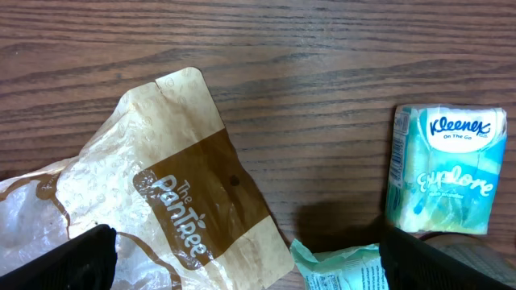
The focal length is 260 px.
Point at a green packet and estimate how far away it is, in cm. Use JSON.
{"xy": [347, 269], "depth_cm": 15.5}
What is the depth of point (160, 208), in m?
0.15
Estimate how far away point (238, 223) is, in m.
0.17
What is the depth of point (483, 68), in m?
0.16
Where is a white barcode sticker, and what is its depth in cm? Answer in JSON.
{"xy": [398, 138], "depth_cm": 15.6}
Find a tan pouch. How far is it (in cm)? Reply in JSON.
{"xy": [156, 181], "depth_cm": 14.8}
